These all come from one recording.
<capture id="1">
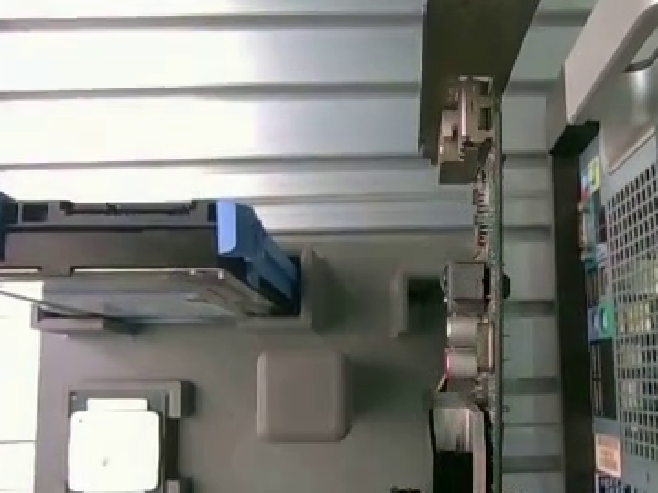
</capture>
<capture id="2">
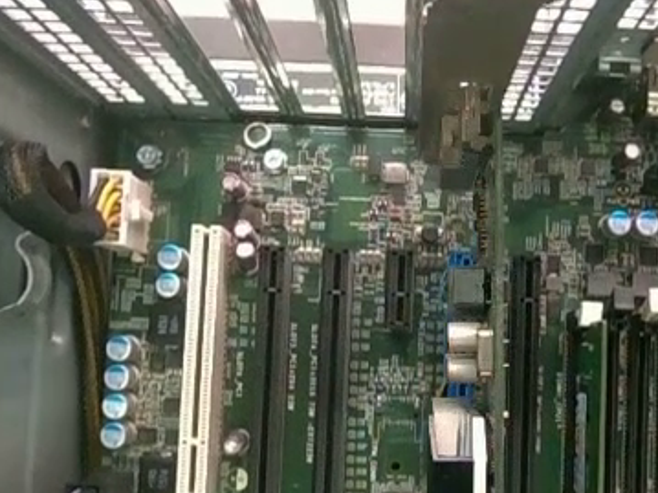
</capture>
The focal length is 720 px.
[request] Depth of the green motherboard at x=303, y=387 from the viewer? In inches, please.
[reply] 9 in.
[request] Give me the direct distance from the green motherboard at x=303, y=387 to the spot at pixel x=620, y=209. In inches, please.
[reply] 5 in.
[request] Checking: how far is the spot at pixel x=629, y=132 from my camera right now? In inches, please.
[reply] 9 in.
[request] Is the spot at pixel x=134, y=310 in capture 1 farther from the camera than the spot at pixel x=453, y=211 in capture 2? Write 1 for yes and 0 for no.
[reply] 1
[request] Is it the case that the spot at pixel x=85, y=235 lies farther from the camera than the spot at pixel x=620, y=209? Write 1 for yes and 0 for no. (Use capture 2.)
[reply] 0
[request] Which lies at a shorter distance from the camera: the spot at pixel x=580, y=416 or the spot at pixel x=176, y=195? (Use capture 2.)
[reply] The spot at pixel x=580, y=416.
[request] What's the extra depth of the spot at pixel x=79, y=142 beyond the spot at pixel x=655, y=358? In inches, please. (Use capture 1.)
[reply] 6 in.
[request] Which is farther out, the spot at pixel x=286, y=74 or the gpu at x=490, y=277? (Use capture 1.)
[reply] The spot at pixel x=286, y=74.
